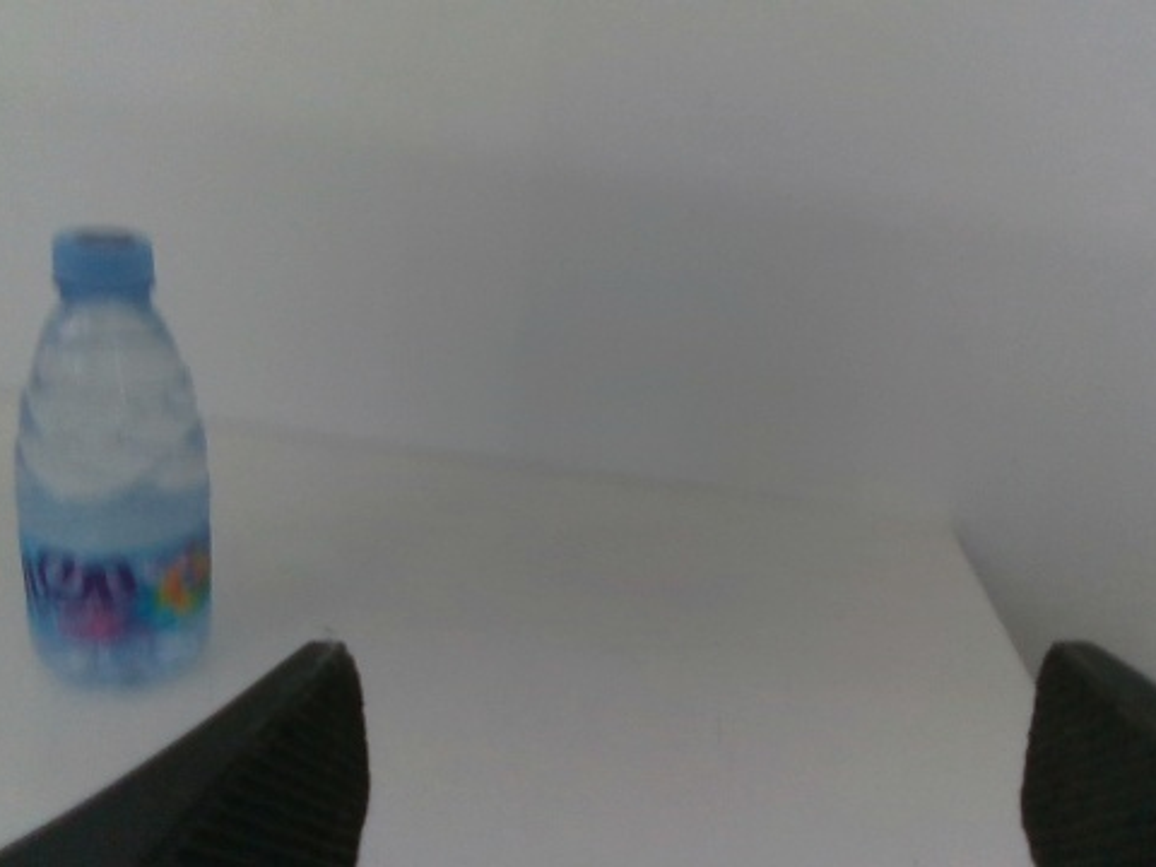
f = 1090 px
Operator: Which of these is tinier in real life, the bottle or the blue cap near <102, 256>?
Robot: the blue cap
Operator: Does the blue cap near <102, 256> need to move down or up in the image so that it reaches the bottle?
Robot: down
Operator: Which way must the bottle move to be centred horizontally in the photo, right or left?
Robot: right
Operator: If we moved the blue cap near <102, 256> instead of the camera, which way sideways would it need to go to be horizontally centred in the photo?
Robot: right
